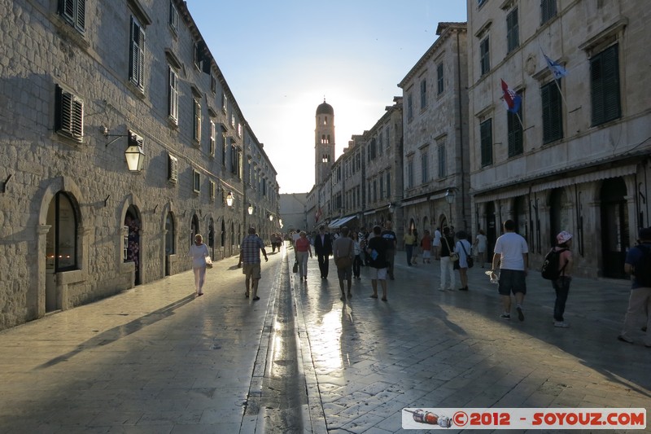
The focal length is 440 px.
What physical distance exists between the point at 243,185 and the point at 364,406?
3043cm

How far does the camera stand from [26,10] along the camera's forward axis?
7.60 m

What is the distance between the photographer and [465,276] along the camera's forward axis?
37.7ft

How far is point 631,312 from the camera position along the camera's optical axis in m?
6.06

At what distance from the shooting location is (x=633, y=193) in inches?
444

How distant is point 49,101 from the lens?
8328mm

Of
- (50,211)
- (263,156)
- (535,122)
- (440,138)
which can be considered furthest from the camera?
(263,156)

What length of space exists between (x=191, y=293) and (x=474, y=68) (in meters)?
16.6

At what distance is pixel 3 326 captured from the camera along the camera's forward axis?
23.0ft

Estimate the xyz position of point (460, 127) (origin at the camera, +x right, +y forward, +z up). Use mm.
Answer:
(7032, 23016, 4646)

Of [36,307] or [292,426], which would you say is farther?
[36,307]

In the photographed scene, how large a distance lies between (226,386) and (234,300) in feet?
19.8

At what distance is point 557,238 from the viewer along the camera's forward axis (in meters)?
7.27

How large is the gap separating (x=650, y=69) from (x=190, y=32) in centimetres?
1645

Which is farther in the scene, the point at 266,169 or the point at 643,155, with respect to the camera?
the point at 266,169

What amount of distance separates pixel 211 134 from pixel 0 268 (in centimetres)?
1638

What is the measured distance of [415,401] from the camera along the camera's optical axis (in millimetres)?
3943

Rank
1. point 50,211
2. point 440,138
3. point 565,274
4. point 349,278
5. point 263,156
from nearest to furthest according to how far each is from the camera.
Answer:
point 565,274 < point 50,211 < point 349,278 < point 440,138 < point 263,156

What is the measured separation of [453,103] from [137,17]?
15919 millimetres

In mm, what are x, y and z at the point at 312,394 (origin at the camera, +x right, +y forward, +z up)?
(-118, 4160, -1664)

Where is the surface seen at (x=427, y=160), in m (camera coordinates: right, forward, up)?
(6.15, 26.72, 3.43)

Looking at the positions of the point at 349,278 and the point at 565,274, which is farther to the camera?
the point at 349,278

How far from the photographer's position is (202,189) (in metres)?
20.7
